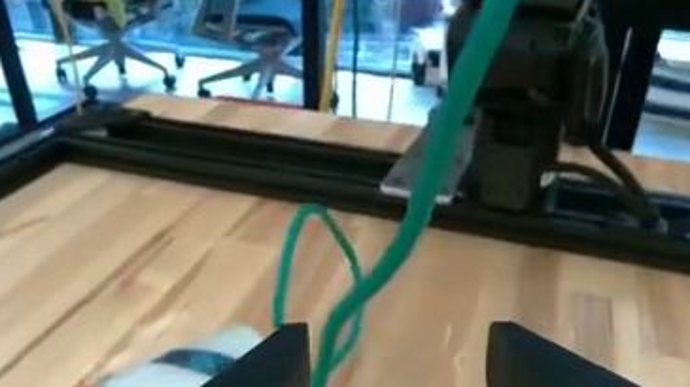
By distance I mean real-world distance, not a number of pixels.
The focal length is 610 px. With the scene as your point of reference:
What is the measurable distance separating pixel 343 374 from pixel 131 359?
0.364ft

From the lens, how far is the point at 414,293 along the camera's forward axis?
363 mm

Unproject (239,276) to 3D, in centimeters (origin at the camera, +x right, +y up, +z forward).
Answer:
(-6.6, -5.2, 37.6)

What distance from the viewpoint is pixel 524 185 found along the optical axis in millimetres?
399

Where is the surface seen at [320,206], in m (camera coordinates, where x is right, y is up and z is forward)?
(-0.018, -0.011, 0.452)

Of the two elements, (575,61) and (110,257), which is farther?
(110,257)

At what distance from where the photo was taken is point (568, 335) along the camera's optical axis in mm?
331

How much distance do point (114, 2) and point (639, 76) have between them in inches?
114.75

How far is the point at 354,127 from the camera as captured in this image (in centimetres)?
59.4

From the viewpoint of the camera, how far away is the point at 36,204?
0.456 meters

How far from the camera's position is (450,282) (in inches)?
14.71

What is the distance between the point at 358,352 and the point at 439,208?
0.143 m

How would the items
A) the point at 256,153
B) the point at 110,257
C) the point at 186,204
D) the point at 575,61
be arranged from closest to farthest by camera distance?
1. the point at 575,61
2. the point at 110,257
3. the point at 186,204
4. the point at 256,153

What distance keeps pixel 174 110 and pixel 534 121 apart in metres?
0.388

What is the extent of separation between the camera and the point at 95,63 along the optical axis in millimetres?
3317

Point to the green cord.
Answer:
(422, 187)

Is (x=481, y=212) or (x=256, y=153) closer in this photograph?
(x=481, y=212)

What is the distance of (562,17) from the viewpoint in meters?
0.355
